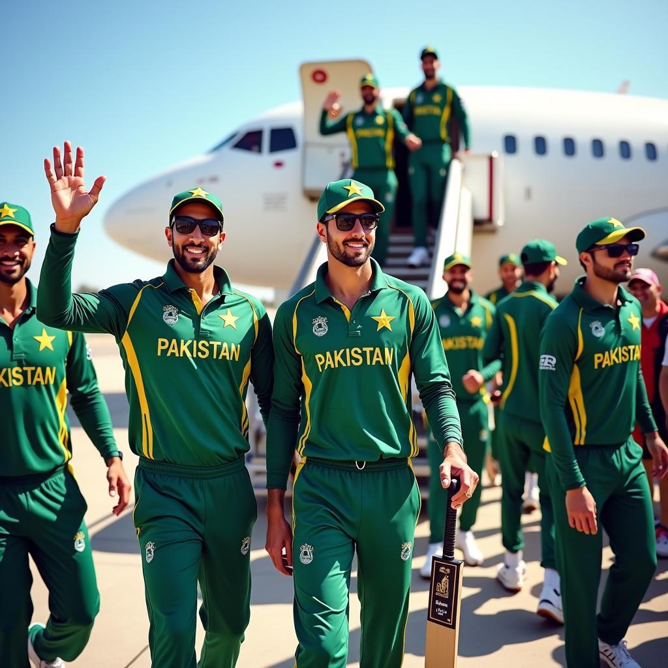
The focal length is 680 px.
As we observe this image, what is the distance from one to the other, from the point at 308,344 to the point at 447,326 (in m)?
2.89

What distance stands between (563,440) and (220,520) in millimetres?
1688

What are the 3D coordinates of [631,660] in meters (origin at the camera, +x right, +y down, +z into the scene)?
(1.57, 1.72, 3.61)

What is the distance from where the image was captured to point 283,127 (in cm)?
1152

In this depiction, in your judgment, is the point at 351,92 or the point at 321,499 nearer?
the point at 321,499

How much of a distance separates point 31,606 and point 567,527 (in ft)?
8.56

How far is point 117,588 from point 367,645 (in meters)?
2.84

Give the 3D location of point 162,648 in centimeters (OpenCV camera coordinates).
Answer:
(-66, 122, 265)

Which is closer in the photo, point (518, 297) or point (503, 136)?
point (518, 297)

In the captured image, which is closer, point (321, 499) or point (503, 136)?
point (321, 499)

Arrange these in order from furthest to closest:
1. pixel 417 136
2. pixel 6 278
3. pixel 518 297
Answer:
pixel 417 136
pixel 518 297
pixel 6 278

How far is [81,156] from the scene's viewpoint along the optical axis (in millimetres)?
2799

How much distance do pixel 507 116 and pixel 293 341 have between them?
10.2 metres

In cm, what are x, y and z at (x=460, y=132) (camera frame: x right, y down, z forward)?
(173, -275, 933)

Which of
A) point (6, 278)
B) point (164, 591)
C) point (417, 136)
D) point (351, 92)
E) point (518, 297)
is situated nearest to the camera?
point (164, 591)

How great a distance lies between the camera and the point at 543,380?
3.49 m

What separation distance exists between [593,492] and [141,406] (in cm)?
222

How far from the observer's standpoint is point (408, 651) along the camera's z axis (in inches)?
155

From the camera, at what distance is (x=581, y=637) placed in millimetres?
3350

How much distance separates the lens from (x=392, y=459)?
2828 millimetres

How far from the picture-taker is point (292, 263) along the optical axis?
11422mm

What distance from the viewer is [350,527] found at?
8.96 feet

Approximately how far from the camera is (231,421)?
301 centimetres
